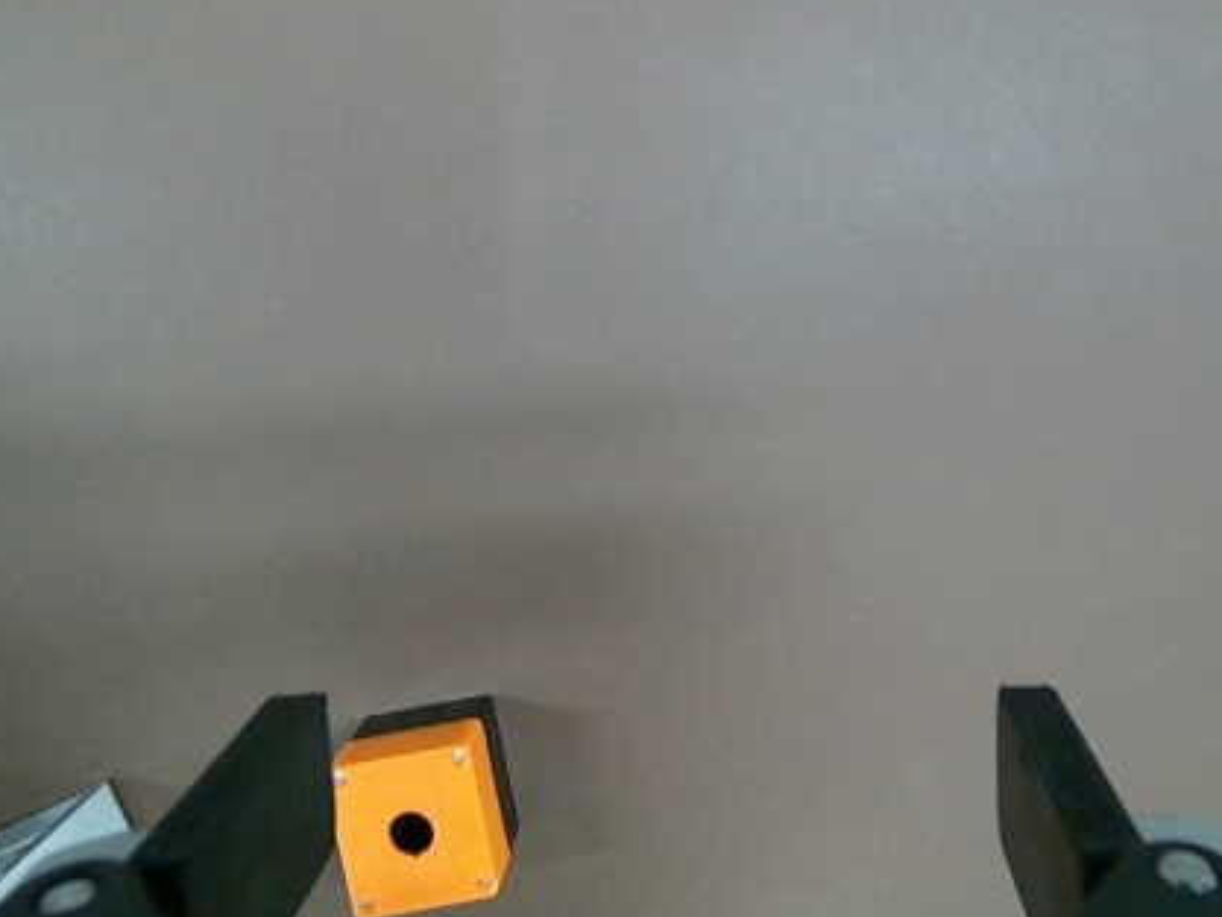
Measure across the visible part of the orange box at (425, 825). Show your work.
Real span ≈ 9.7 cm
Edge pixels: (404, 710), (441, 906)
Apparent span = √((441 − 404)² + (906 − 710)²) = 199 px
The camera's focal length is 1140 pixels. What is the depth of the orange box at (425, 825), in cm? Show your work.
Depth = focal length × real span ÷ apparent span = 1140 × 9.7 ÷ 199 = 55.6 cm
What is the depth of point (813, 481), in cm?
60.3
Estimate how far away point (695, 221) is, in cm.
59.4
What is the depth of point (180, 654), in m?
0.603
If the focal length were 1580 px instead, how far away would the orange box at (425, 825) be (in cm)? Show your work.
Depth = focal length × real span ÷ apparent span = 1580 × 9.7 ÷ 199 = 77.0 cm
